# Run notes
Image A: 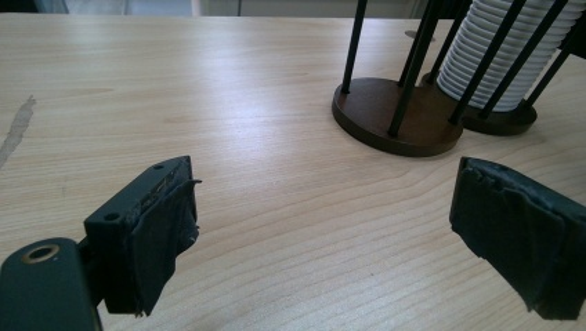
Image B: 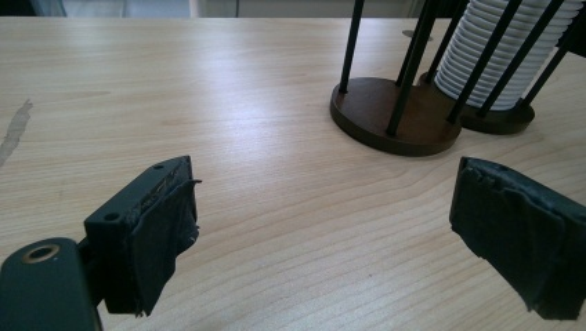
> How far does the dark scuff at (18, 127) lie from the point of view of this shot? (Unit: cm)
19.4 cm
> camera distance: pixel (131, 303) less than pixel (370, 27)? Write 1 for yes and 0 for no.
1
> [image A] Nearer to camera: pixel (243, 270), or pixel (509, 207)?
pixel (509, 207)
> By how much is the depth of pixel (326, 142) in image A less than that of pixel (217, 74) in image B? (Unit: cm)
6.2 cm
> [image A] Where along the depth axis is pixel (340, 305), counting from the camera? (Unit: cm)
13.1 cm
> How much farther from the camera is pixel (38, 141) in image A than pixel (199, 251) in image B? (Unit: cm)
4.2 cm
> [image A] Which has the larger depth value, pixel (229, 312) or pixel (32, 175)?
pixel (32, 175)
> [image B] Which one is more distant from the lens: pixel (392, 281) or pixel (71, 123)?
pixel (71, 123)
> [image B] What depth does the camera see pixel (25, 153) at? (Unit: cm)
17.7 cm
